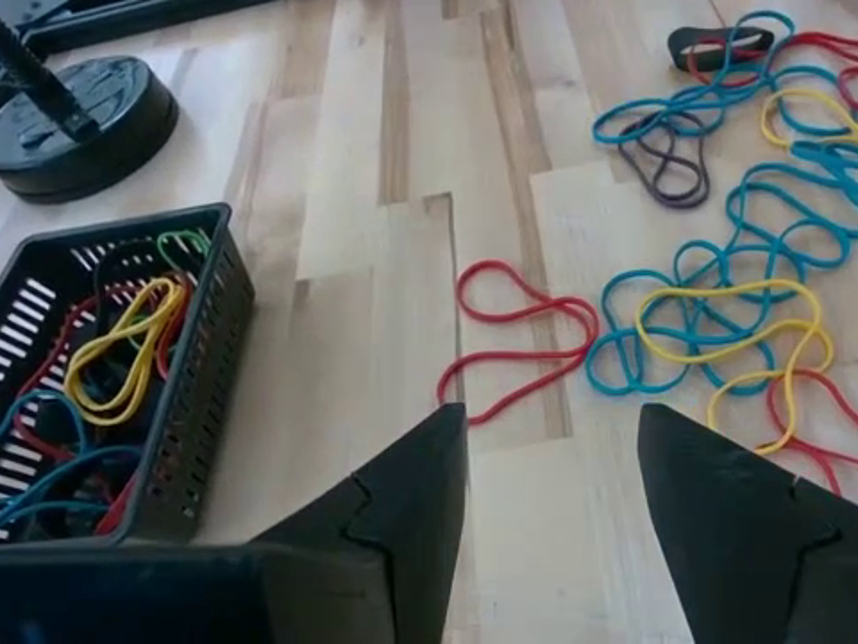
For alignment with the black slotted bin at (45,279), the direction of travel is left.
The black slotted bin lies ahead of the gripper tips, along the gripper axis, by 0.175 metres.
